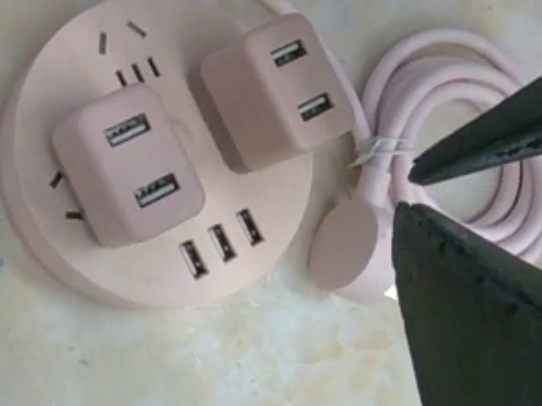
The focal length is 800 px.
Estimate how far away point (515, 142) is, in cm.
20.7
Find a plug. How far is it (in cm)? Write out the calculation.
Position in the image: (125, 162)
Endpoints: (96, 102), (159, 234)
Size in pixels = √((159 − 96)² + (234 − 102)²) = 146 px
Actual size ≈ 4.0 cm
Distance = focal length × actual size ÷ size in pixels = 800 × 4.0 ÷ 146 = 21.9 cm
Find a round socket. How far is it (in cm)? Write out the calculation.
Position in the image: (142, 39)
Endpoints: (68, 23), (220, 297)
Size in pixels = √((220 − 68)² + (297 − 23)²) = 313 px
Actual size ≈ 10.4 cm
Distance = focal length × actual size ÷ size in pixels = 800 × 10.4 ÷ 313 = 26.6 cm
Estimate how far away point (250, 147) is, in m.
0.254
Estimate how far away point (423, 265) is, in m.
0.131
